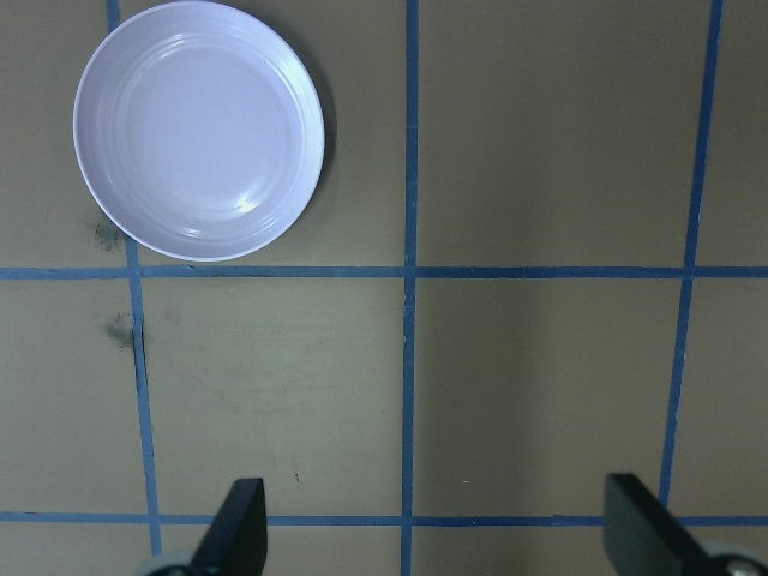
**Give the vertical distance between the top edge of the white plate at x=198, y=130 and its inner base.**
2 centimetres.

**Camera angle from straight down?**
11 degrees.

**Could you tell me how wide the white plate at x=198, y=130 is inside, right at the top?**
18 centimetres.

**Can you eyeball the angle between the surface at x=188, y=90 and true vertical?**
87 degrees.

